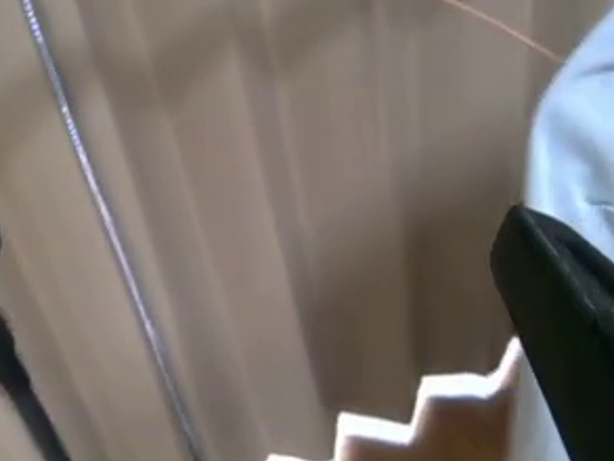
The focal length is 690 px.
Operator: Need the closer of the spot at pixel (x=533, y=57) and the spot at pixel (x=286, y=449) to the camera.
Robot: spot at pixel (x=533, y=57)
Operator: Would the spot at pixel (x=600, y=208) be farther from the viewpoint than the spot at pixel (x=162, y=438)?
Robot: nope
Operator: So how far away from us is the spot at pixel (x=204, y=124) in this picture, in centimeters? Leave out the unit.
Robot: 80.8
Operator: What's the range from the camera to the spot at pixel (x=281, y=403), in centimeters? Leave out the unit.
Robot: 115.6
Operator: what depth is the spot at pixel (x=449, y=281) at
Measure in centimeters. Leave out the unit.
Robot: 118.3
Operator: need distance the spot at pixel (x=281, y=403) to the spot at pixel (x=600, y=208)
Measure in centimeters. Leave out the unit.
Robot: 83.0
